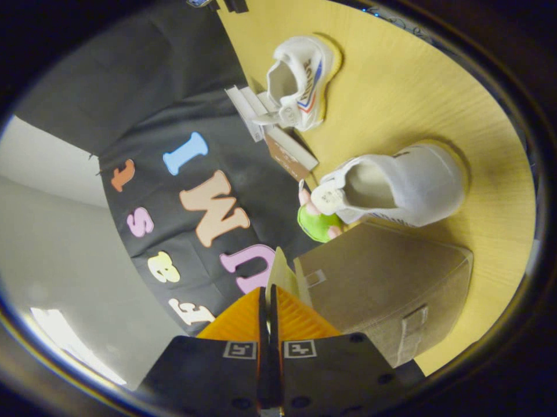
Query: Distance to point (341,121) exceeds distance to point (304,102) by how much? Measure in cm. Don't use digits.
Result: four centimetres
Query: How far into the scene is point (180,150), counting from the camera? Measure in cm. Don't use digits.
Result: one hundred one centimetres
Query: Estimate how far point (252,275) lies from point (180,150) in the physical scene. Measure in cm. Don't use digits.
Result: ninety-seven centimetres
Query: If I'm looking through this camera, how far away is point (252,275)? Measure in cm. Don't use digits.
Result: one hundred two centimetres
Query: How much distance lies between point (341,121) and point (194,163), point to point? Measure in cm. Don't use digits.
Result: ninety-eight centimetres
Query: From the camera, how far is point (194,163)? Measure in cm. Don't use digits.
Result: one hundred two centimetres
Query: how far point (304,102) from point (181,306)
Measure in cm. Don't use digits.
Result: one hundred forty-seven centimetres
Query: From the viewpoint of this shot, is point (181,306) under 50 centimetres away? True or false?
Result: false
